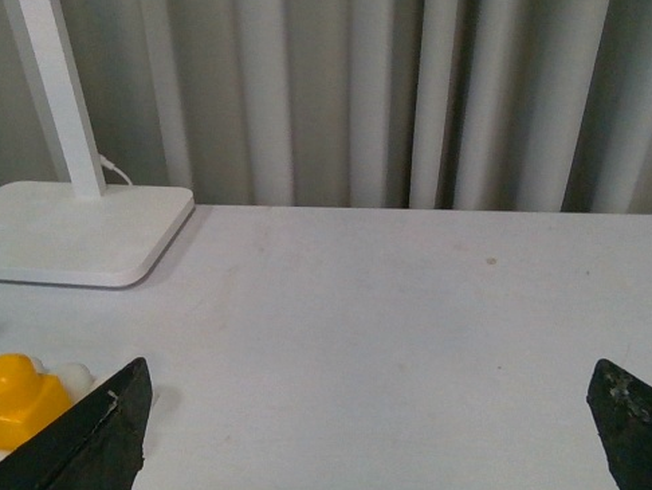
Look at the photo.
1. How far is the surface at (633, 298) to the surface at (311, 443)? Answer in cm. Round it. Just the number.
27
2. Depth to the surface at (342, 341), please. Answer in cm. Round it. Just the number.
37
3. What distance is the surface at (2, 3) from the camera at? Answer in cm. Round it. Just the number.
52
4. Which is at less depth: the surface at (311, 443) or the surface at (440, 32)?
surface at (311, 443)
